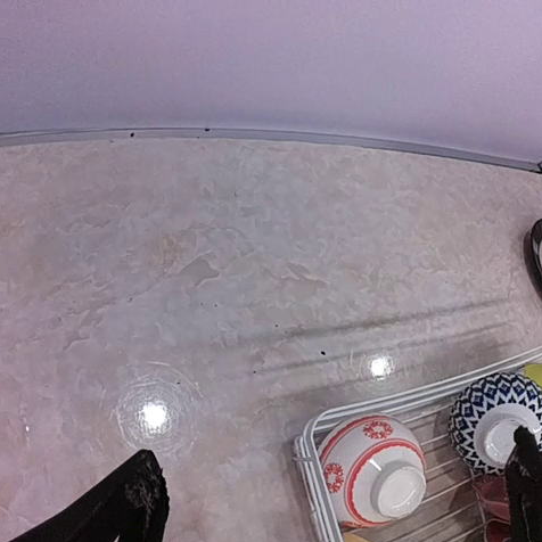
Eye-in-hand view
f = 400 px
With the gripper at the image centre, which of its sides is less likely to bump the red-patterned bowl near <370, 456>, left or right?
Left
If I pad the canvas so the red-patterned bowl near <370, 456> ends up centred, which side needs no padding, left or right?
Left
Should a centred tool travel away from or towards the right side of the frame to grab the black-and-white bowl near <502, 403>?
Towards
